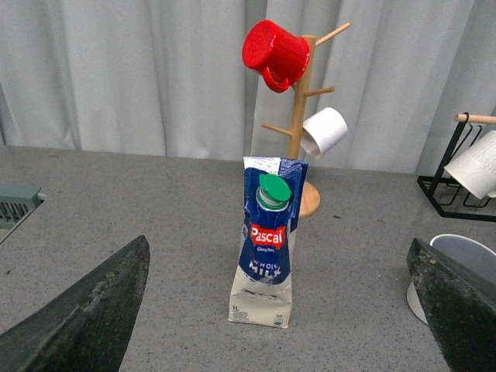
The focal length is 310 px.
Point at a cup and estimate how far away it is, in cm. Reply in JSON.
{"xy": [324, 128], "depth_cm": 51.4}
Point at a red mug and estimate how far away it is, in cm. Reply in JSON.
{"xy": [276, 53], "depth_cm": 39.9}
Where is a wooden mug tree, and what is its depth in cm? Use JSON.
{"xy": [311, 201], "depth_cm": 58.2}
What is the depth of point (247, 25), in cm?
57.4
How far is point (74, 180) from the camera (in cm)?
61.6
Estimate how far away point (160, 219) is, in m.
0.529
